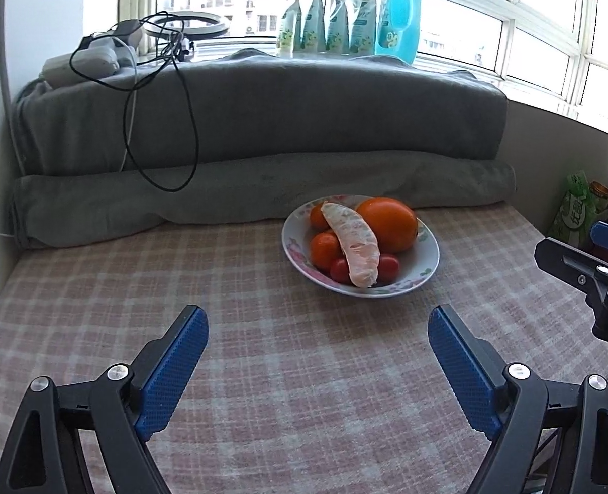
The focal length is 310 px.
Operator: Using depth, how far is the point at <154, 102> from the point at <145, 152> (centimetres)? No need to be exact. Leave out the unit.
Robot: 7
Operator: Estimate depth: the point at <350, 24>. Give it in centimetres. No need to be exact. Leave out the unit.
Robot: 64
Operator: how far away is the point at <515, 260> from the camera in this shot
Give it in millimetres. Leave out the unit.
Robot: 366
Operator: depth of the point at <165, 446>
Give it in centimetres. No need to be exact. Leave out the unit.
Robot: 18
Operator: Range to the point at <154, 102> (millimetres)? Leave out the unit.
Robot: 330
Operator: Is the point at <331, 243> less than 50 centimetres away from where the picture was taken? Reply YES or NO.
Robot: YES
